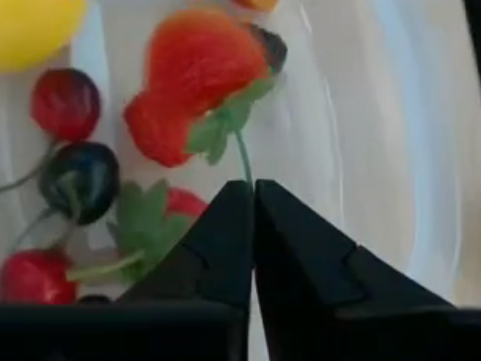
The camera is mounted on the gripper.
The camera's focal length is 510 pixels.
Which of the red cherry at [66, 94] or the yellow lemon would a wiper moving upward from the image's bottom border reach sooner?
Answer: the red cherry
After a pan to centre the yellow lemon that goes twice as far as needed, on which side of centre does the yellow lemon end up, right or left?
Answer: right
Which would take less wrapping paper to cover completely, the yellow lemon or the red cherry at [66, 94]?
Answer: the red cherry
